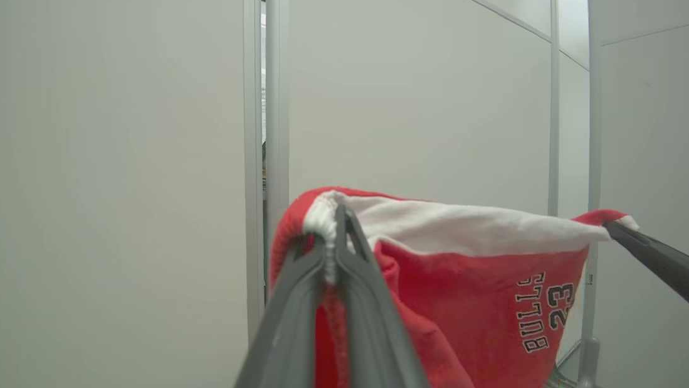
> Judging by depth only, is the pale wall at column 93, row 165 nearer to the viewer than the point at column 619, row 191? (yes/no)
Yes.
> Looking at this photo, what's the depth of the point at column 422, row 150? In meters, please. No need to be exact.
Approximately 0.70 m.
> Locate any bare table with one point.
No bare table in view, so I can't say.
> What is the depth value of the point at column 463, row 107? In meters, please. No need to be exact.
Approximately 0.77 m.
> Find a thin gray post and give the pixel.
column 274, row 102
